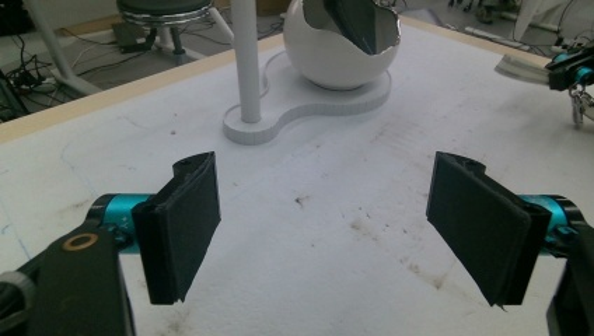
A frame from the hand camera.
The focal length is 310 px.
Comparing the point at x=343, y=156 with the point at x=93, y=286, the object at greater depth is the point at x=343, y=156.
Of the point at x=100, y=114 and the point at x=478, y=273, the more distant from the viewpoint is the point at x=100, y=114.
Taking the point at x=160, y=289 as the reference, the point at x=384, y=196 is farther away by 0.194 m.
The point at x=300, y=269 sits 0.213 m from the camera.
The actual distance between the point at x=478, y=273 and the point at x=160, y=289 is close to 0.082 m.
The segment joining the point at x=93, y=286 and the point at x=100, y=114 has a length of 0.346 m.
